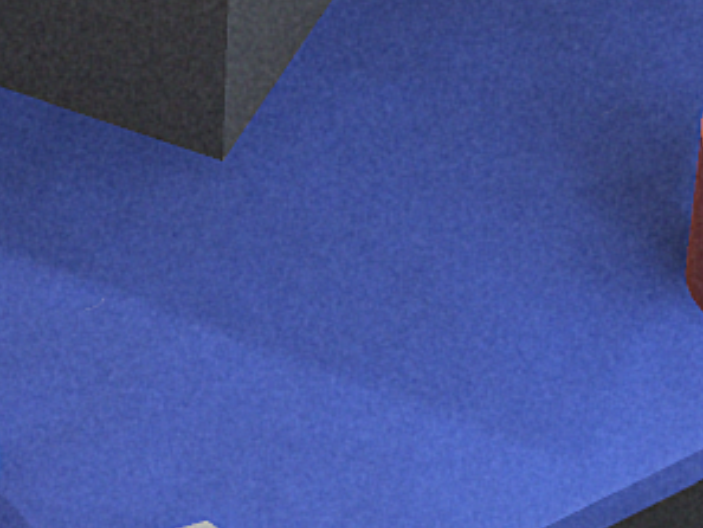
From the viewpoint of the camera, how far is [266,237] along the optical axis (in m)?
0.60

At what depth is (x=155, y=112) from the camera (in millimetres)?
625

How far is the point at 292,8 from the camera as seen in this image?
2.148 ft

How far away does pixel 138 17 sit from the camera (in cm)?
58.9

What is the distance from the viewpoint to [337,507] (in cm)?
51.4

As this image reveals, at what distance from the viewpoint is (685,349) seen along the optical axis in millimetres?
581
